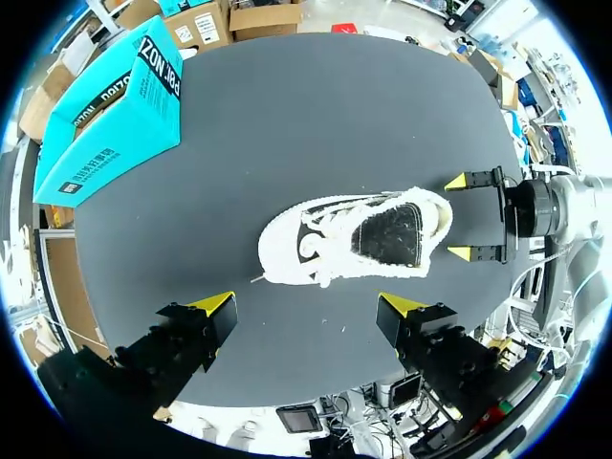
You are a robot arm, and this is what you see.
Between the surface at 166,329 and the surface at 234,120, the one closer to the camera is the surface at 166,329.
The distance between the lens and the surface at 350,168 is 272 millimetres.
The distance from the camera to the surface at 244,90 is 261 millimetres.
